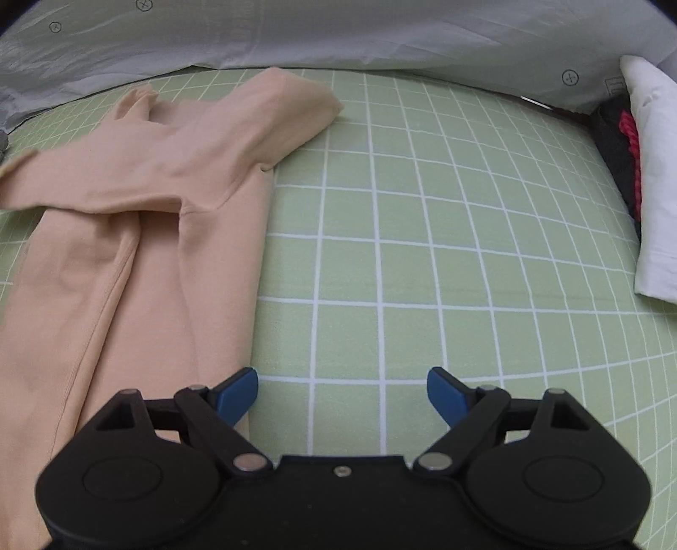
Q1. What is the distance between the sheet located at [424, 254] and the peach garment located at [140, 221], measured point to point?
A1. 207 millimeters

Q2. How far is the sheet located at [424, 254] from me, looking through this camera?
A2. I'd estimate 210 millimeters.

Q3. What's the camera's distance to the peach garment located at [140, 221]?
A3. 192 millimeters, roughly.

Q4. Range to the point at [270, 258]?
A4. I'd say 197 millimeters.

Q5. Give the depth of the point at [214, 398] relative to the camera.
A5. About 95 millimeters from the camera.

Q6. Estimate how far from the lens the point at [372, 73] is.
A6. About 333 millimeters.

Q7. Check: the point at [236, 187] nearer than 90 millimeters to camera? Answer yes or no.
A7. no

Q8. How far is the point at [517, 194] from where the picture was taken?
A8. Close to 253 millimeters.

